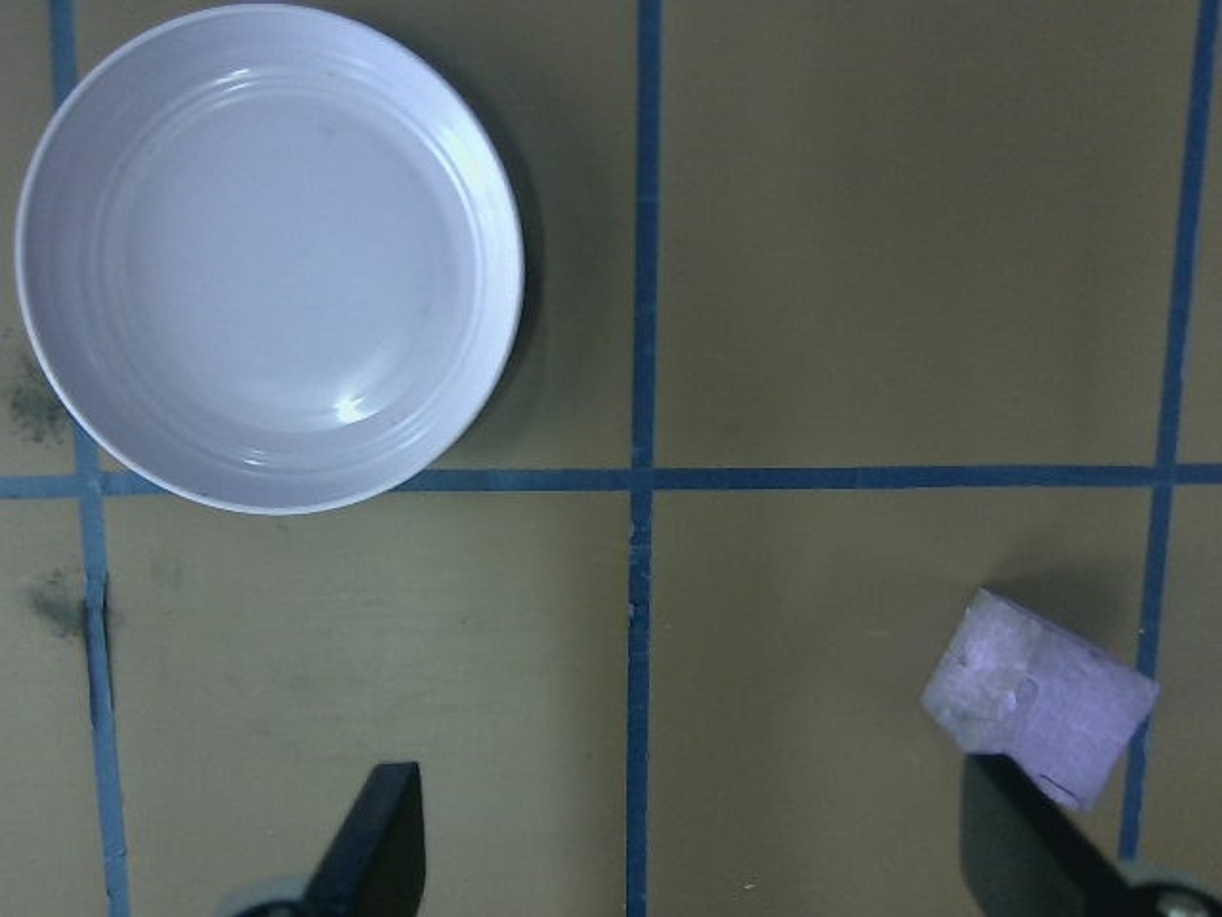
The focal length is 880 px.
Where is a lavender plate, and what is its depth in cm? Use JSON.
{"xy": [270, 258], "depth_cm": 37.4}
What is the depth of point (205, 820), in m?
0.407
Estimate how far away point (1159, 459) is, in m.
0.406
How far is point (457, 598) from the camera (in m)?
0.399
